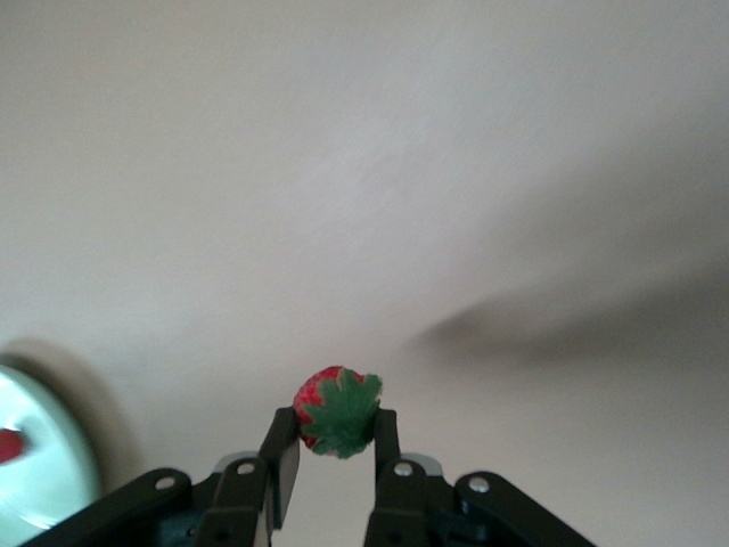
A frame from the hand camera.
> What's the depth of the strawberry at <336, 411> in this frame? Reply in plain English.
The distance between the lens and the strawberry at <336, 411> is 149 millimeters.
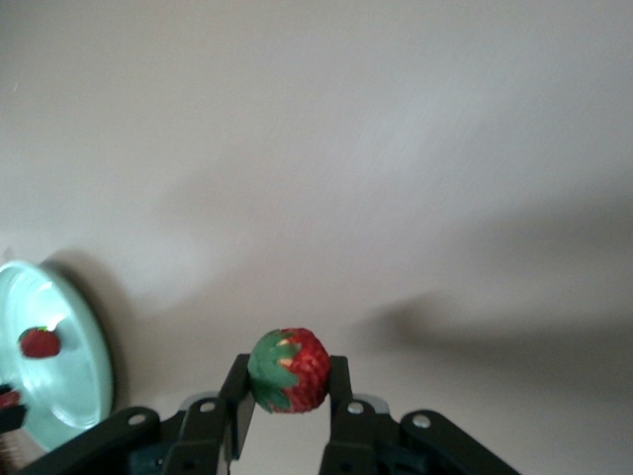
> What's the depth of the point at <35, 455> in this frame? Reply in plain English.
The distance between the lens and the point at <35, 455> is 452 millimeters.
